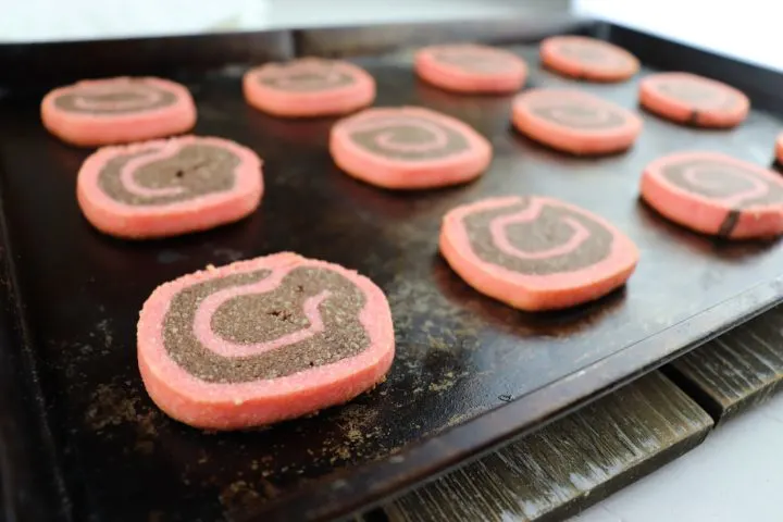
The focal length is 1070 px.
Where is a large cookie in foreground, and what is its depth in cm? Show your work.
Position in the image: (262, 342)
Edges: (138, 359), (390, 324)
Size in pixels = sqrt((390 - 138)**2 + (359 - 324)**2) = 254 px
Actual size ~ 6.0 cm
Distance from the camera = focal length * actual size / size in pixels = 1070 * 6.0 / 254 = 25.3 cm
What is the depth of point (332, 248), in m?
0.302
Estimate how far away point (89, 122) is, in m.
0.331
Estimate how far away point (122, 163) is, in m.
0.317
